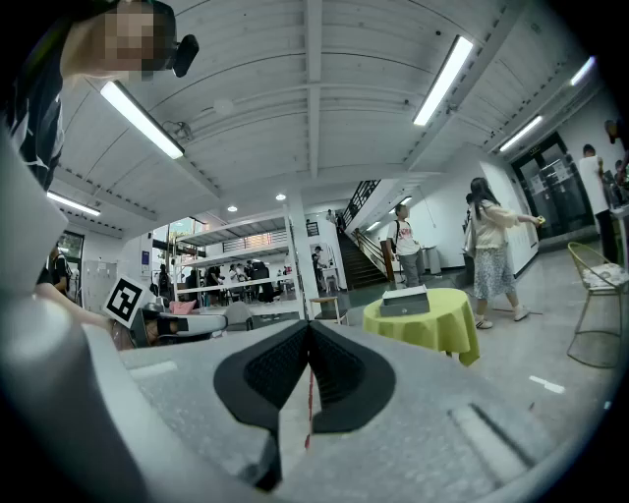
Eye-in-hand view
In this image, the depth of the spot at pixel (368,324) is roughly 2.4 ft.
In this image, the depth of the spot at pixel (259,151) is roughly 6.4 ft.
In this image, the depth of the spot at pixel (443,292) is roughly 2.4 ft.
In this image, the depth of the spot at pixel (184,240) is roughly 6.6 ft.
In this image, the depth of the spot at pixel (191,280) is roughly 8.3 ft.
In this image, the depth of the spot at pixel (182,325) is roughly 0.5 ft.
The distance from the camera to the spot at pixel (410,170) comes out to 8.6 ft.
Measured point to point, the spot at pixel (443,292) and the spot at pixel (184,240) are 10.6 ft apart.
